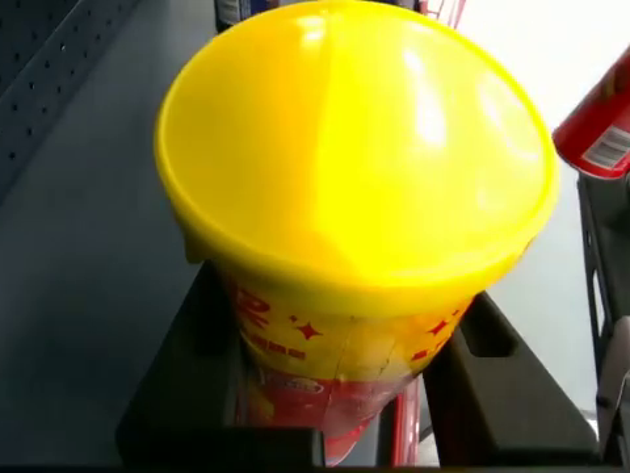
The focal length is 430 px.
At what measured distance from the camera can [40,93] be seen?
0.34 m

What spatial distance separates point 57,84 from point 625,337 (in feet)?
1.80

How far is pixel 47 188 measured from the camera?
0.32 metres

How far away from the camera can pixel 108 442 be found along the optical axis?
0.754ft

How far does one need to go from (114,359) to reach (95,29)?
0.32m

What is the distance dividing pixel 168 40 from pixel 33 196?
209 mm

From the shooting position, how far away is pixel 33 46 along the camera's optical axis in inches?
12.88

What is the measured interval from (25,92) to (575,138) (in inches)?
17.36

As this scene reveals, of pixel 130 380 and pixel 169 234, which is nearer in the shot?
pixel 130 380

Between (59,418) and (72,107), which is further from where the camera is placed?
(72,107)

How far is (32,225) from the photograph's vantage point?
30.2 cm

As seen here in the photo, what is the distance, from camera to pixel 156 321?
0.878 ft

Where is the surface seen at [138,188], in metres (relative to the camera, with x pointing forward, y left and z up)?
(0.324, 0.135, 0.036)

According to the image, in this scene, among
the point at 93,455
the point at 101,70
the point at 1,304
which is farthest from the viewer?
the point at 101,70

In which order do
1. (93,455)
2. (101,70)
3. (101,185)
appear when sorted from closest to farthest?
(93,455) < (101,185) < (101,70)

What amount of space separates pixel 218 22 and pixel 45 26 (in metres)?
0.14

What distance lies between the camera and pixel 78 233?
29.9cm

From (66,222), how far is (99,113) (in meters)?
0.12

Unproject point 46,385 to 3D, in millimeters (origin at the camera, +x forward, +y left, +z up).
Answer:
(244, 158, -88)

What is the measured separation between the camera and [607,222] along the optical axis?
470 millimetres

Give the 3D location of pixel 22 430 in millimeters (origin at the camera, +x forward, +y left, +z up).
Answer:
(230, 163, -108)

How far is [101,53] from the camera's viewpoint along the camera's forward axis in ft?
1.34

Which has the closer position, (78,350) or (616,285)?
(78,350)
